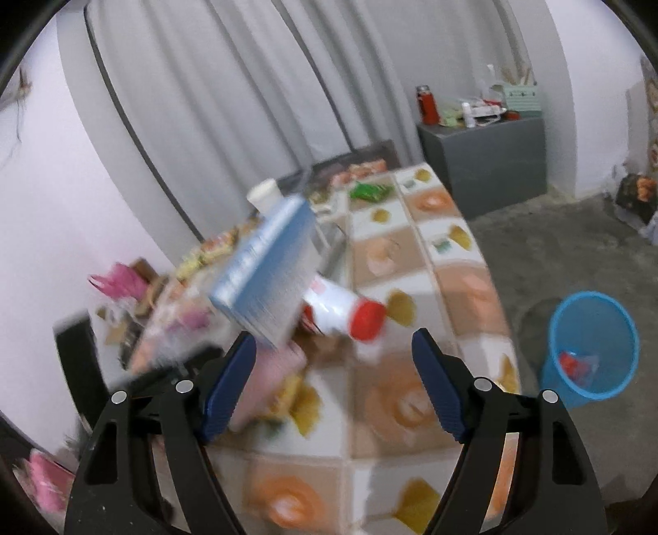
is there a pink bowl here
nope
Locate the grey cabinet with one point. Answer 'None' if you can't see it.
x=490, y=161
